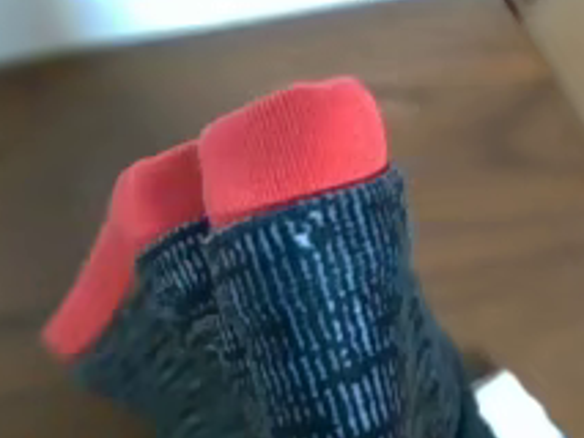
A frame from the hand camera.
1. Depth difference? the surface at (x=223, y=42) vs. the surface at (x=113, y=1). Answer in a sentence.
From the camera, the surface at (x=223, y=42) is more distant than the surface at (x=113, y=1) by 0.053 m.
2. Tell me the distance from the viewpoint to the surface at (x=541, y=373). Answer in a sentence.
Along the camera's viewing axis, the surface at (x=541, y=373) is 0.375 m out.
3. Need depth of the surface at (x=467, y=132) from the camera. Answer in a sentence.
The distance between the lens and the surface at (x=467, y=132) is 0.426 m.
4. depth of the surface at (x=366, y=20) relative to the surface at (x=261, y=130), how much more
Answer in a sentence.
Relative to the camera, the surface at (x=366, y=20) is deeper than the surface at (x=261, y=130) by 0.350 m.
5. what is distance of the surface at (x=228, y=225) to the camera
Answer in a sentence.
Relative to the camera, the surface at (x=228, y=225) sits at a depth of 0.082 m.
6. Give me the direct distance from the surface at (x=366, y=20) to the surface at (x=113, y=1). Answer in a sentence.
The distance separating the surface at (x=366, y=20) and the surface at (x=113, y=1) is roughly 0.140 m.
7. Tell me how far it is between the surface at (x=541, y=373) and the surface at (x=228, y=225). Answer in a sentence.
Between the surface at (x=541, y=373) and the surface at (x=228, y=225), the distance is 0.321 m.
